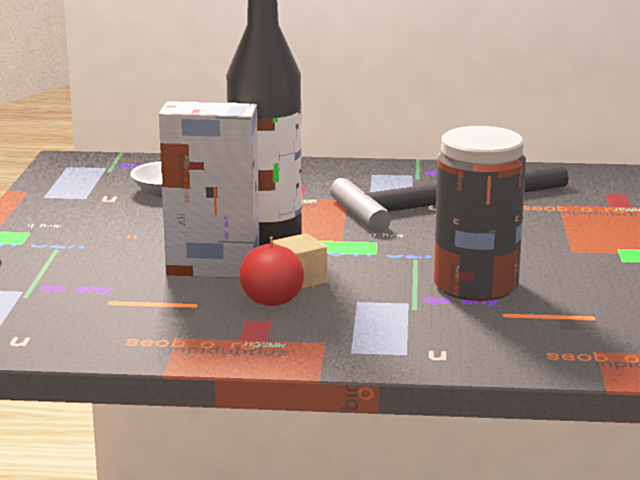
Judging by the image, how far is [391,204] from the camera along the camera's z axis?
1.537 m

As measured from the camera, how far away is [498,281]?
1315mm

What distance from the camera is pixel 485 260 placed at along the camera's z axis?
51.30 inches

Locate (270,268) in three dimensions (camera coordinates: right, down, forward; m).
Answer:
(-0.046, 0.027, 1.283)

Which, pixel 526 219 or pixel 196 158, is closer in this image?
pixel 196 158

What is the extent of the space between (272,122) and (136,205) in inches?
10.56

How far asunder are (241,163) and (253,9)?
6.11 inches

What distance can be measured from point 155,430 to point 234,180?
2.931ft

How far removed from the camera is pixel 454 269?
131.6 cm

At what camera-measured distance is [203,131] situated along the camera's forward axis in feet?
4.339

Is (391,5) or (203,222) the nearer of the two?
(203,222)

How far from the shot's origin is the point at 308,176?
5.466ft

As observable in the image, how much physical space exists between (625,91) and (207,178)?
77.4 cm

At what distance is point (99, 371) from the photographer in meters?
1.188

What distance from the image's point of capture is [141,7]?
1893 mm

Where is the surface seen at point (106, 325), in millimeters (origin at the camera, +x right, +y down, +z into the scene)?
(-198, 79, 1274)
